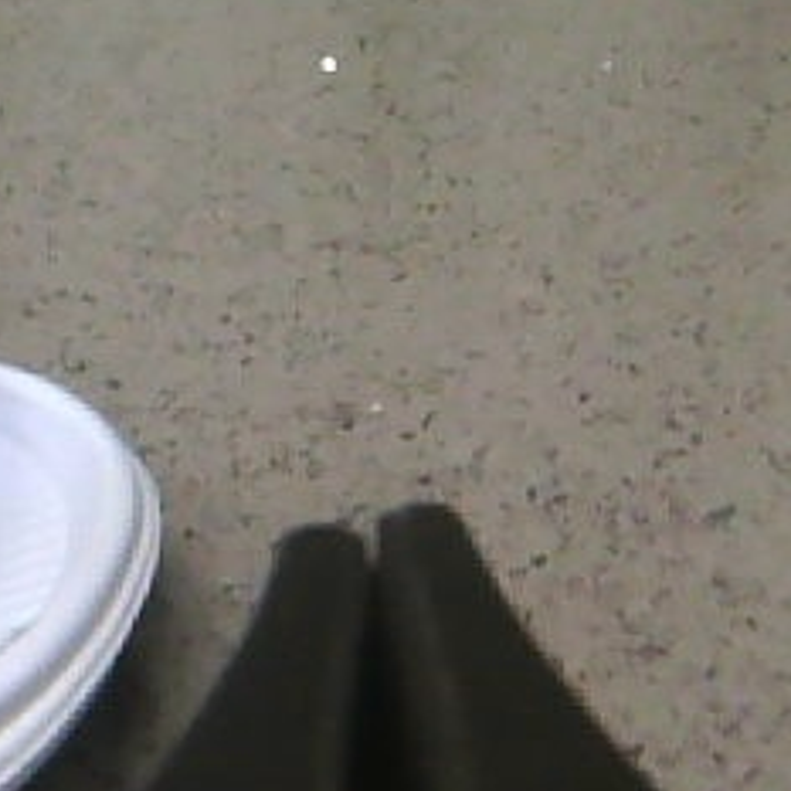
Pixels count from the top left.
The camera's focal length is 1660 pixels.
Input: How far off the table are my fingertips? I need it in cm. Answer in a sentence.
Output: The drop is 7.8 cm.
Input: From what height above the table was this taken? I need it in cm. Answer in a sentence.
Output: The camera is at 15.7 cm.
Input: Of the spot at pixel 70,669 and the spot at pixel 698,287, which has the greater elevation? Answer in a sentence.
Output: It's the spot at pixel 70,669.
